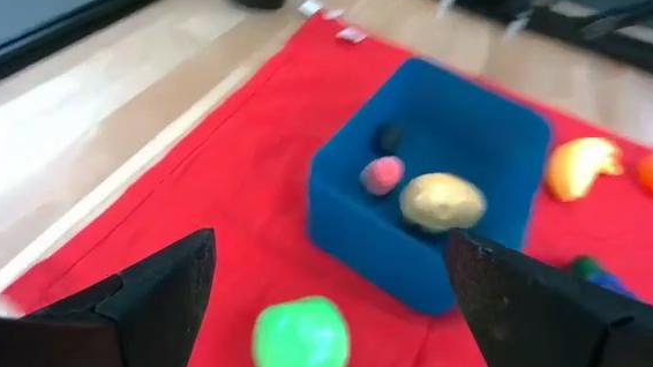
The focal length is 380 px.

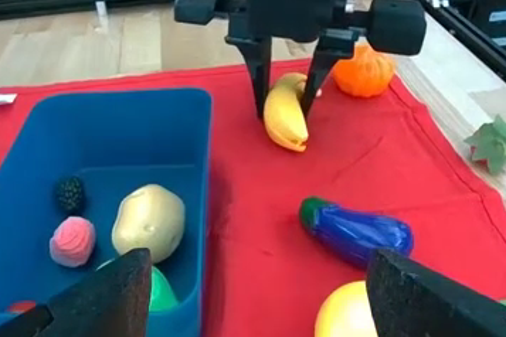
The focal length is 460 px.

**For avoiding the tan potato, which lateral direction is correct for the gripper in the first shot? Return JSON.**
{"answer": "left"}

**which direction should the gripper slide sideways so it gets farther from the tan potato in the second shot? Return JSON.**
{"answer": "right"}

